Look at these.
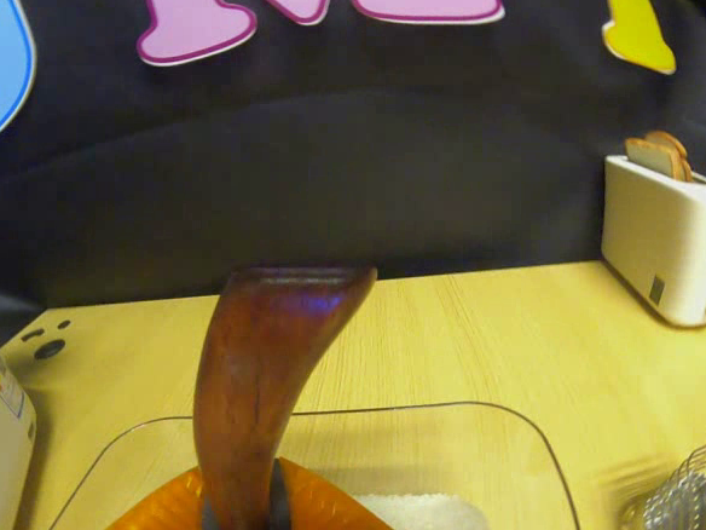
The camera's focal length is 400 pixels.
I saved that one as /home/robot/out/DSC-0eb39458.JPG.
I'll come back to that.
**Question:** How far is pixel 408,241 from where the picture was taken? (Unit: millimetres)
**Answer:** About 475 mm

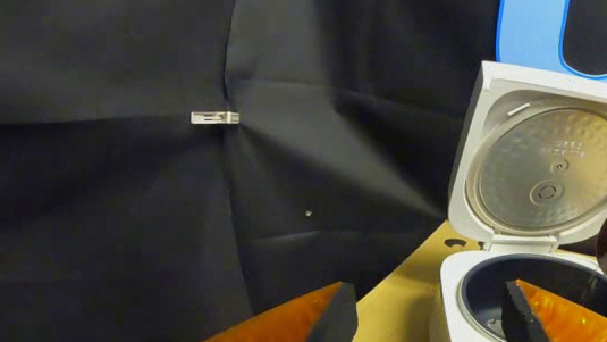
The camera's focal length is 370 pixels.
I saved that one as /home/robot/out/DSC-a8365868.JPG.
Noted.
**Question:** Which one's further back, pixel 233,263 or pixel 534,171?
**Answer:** Pixel 233,263

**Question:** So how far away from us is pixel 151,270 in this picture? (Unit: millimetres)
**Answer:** About 669 mm

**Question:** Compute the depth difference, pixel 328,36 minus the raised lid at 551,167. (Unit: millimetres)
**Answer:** About 357 mm

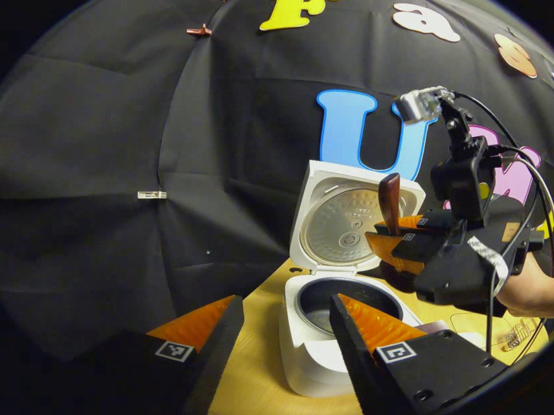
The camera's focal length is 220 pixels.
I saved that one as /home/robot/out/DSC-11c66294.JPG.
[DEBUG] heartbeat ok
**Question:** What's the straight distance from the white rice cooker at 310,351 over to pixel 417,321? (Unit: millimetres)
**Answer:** About 230 mm

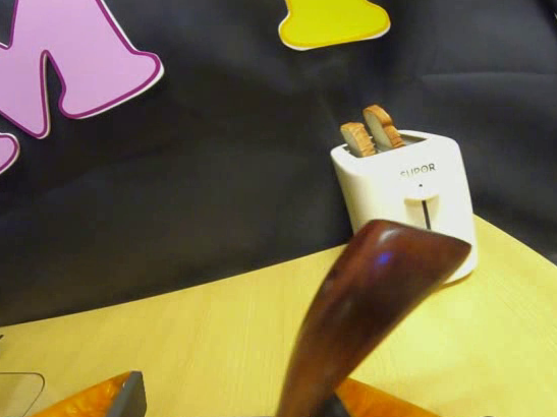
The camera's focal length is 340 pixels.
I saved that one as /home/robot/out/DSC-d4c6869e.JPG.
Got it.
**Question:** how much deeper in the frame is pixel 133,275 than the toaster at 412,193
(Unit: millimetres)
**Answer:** About 231 mm

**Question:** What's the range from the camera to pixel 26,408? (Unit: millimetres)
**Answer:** About 259 mm

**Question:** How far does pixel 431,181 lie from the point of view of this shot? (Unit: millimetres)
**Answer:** About 275 mm

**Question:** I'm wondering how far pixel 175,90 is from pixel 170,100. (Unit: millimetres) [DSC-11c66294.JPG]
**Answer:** About 45 mm

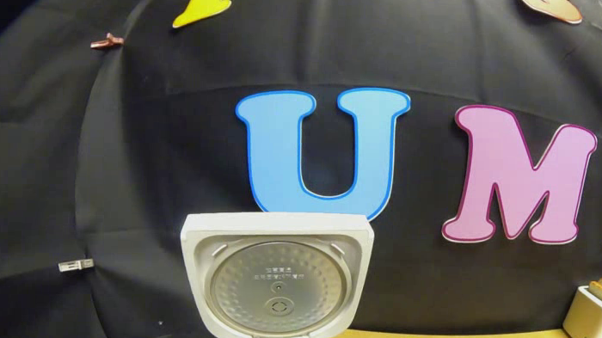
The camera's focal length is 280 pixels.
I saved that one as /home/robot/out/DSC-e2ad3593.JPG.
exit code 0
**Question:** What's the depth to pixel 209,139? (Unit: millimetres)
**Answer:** About 594 mm

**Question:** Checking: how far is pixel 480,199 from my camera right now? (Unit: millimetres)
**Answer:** About 439 mm

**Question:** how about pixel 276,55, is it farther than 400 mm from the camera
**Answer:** Yes

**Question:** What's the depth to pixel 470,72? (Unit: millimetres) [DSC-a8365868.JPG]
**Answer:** About 550 mm

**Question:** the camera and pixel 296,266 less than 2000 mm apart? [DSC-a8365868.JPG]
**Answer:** Yes

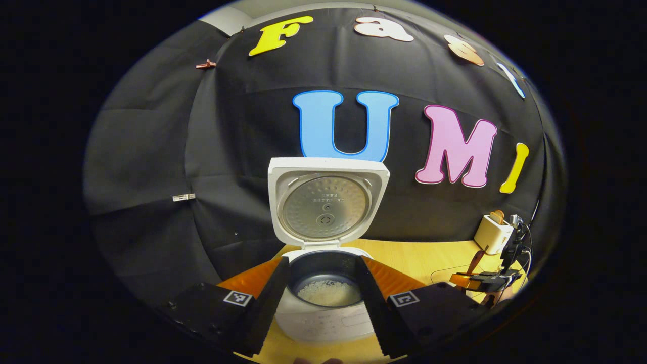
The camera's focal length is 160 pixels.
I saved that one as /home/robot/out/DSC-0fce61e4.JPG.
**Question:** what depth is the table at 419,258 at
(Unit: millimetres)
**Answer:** About 527 mm

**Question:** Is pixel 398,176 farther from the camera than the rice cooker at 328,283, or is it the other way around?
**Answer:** Pixel 398,176

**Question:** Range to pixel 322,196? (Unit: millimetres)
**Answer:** About 326 mm

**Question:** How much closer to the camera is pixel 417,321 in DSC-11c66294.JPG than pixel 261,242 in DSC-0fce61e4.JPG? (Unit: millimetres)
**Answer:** 489 mm

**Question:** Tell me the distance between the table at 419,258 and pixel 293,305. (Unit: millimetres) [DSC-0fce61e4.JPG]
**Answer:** About 564 mm

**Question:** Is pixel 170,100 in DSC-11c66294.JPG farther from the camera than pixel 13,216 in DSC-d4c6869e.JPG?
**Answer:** Yes

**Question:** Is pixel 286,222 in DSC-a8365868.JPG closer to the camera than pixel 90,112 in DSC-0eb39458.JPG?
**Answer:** No

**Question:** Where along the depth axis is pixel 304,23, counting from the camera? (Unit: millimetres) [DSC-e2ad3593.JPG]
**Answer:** About 520 mm

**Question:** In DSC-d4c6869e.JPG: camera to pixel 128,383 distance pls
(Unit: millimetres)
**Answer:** About 110 mm

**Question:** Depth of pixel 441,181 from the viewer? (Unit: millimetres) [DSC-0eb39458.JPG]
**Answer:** About 423 mm

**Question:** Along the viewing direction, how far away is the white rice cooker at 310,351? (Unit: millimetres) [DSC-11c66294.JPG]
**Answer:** About 189 mm

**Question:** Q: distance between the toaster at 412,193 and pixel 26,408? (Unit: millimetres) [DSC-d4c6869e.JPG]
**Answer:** About 550 mm

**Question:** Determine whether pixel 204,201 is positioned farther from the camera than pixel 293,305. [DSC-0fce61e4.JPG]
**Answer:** Yes

